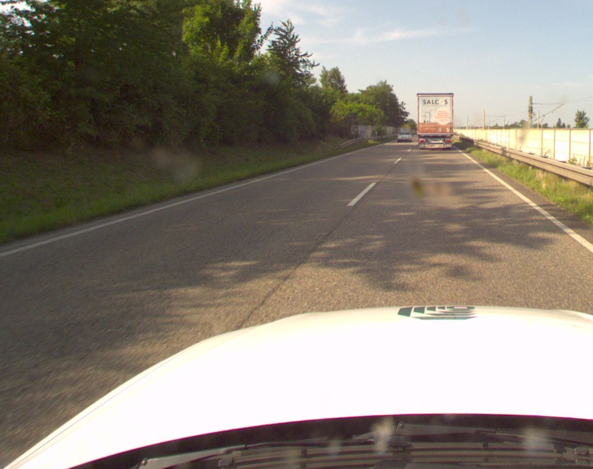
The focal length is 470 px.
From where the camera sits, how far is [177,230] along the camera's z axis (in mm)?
8135

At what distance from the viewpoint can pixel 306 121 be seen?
121ft

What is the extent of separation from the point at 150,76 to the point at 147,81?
3.05ft

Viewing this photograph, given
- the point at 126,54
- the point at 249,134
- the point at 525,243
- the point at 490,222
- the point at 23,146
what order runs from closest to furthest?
the point at 525,243, the point at 490,222, the point at 23,146, the point at 126,54, the point at 249,134

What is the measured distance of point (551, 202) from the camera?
341 inches

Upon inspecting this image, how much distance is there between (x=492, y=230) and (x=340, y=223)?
2.50m

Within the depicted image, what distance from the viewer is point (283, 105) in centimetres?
2962

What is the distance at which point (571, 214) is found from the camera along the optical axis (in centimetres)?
744

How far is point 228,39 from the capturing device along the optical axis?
26.3m

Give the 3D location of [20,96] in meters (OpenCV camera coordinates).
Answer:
(-6.98, -3.73, 14.35)

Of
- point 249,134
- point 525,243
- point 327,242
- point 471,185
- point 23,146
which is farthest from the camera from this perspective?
point 249,134

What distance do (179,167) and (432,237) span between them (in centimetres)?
1329

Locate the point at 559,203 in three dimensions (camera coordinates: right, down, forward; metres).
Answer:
(5.07, -0.45, 8.33)

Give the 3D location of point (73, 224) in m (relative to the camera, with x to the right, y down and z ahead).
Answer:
(-3.41, -0.27, 9.03)

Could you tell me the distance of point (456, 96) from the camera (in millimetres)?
29404

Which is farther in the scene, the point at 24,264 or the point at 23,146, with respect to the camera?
the point at 23,146

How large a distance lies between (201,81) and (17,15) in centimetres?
1064

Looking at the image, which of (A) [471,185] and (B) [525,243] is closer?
(B) [525,243]

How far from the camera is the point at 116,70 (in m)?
19.4

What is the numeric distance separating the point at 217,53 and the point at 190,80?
457 cm

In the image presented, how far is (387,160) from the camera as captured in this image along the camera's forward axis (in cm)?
2280

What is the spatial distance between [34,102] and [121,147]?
186 inches

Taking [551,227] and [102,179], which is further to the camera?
[102,179]
